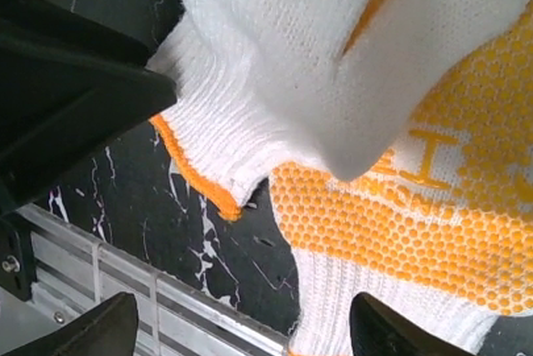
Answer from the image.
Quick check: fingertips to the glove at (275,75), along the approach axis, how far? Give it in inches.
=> about 2.4 inches
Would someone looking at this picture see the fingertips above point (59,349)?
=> yes
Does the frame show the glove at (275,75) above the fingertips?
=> yes
